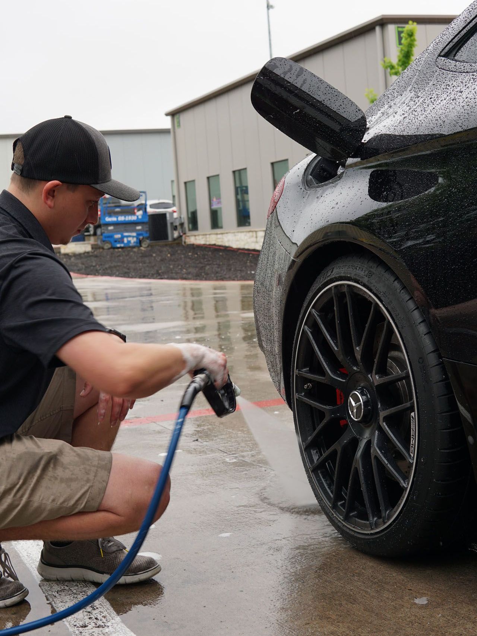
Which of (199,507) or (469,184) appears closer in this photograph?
(469,184)

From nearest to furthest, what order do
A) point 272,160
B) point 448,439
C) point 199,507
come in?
1. point 448,439
2. point 199,507
3. point 272,160

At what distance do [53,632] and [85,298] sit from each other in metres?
12.1

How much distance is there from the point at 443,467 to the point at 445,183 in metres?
0.77

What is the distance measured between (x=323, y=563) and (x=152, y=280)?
1490 cm

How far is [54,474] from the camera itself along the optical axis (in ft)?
6.60

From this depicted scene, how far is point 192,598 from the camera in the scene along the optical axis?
2.38m

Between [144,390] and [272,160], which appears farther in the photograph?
[272,160]

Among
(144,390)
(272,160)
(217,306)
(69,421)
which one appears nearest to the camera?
(144,390)

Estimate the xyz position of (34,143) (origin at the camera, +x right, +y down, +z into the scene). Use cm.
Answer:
(-55, -47, 210)

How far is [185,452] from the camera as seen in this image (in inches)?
153

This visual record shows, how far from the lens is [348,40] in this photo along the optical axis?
19.9 metres

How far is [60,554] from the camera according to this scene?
2586mm

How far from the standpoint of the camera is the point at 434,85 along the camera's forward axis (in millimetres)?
2400

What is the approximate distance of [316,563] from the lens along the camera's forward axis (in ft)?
8.32

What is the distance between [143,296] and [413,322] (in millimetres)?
11405

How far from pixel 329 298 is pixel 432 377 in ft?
1.85

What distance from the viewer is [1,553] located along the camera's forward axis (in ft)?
8.06

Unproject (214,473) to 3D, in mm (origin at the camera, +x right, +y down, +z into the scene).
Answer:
(-108, 698, 3529)

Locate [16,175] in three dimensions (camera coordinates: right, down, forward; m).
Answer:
(-0.60, -0.39, 2.14)

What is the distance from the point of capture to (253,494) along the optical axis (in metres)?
3.23

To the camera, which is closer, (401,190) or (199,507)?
(401,190)

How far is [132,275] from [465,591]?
17428mm
